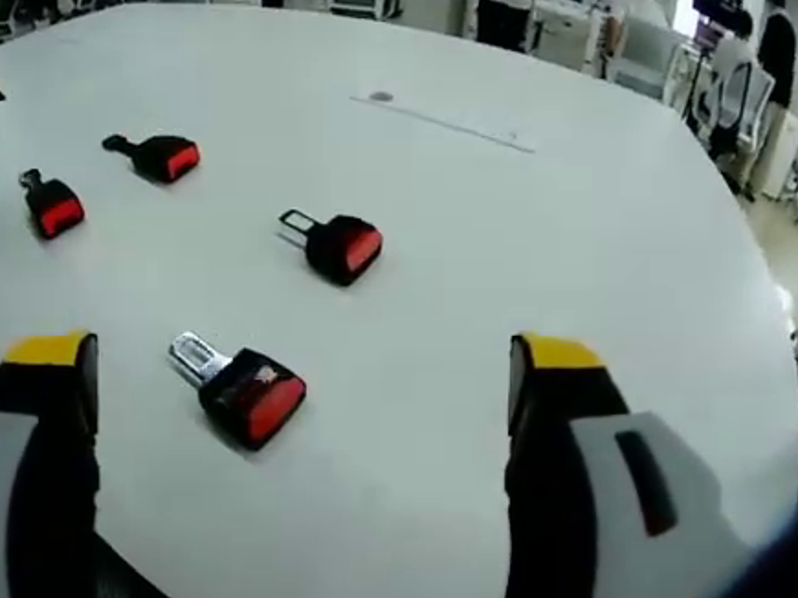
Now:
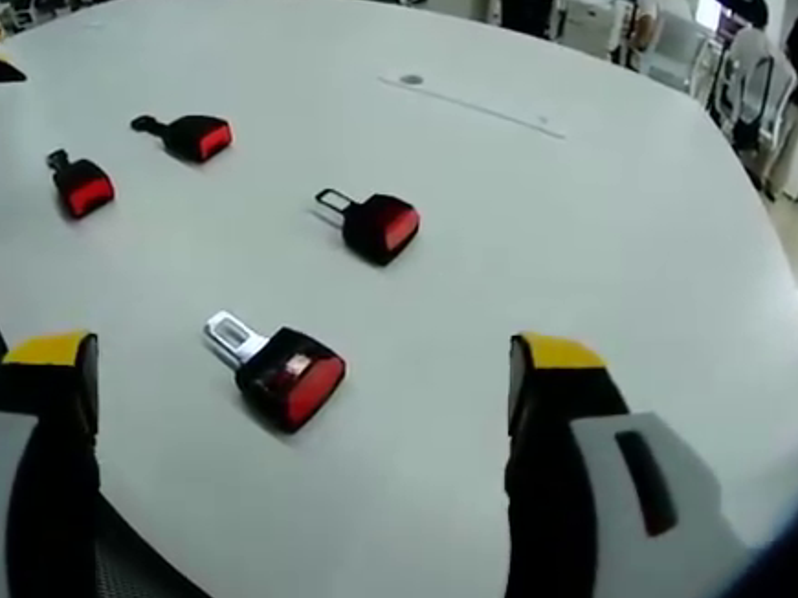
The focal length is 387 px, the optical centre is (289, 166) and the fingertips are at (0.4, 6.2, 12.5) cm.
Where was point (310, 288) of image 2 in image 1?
[274, 309]
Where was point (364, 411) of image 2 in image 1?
[326, 429]
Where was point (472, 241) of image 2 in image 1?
[438, 258]
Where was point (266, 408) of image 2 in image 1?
[229, 425]
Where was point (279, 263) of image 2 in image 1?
[243, 283]
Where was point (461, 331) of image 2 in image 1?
[425, 348]
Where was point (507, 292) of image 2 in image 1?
[474, 305]
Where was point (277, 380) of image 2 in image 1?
[239, 398]
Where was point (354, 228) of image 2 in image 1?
[317, 249]
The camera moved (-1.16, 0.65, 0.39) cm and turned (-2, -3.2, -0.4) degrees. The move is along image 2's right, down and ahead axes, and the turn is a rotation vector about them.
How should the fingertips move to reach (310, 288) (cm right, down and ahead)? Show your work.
Same point in image 1: (274, 309)
Lens distortion: too large to triangulate
Depth ~ 26.5 cm
Right of the camera ~ 1.5 cm
Down from the camera ~ 8.7 cm
From the fingertips = (right, down, depth) - fingertips = (1.5, 8.7, 26.5) - (0.4, 6.2, 12.5) = (1.1, 2.5, 14.0) cm
Between the fingers? no
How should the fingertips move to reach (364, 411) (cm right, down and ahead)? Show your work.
Same point in image 1: (326, 429)
Lens distortion: too large to triangulate
Depth ~ 18.6 cm
Right of the camera ~ 4.3 cm
Down from the camera ~ 14.0 cm
From the fingertips = (right, down, depth) - fingertips = (4.3, 14.0, 18.6) - (0.4, 6.2, 12.5) = (3.9, 7.8, 6.1) cm
Between the fingers? no
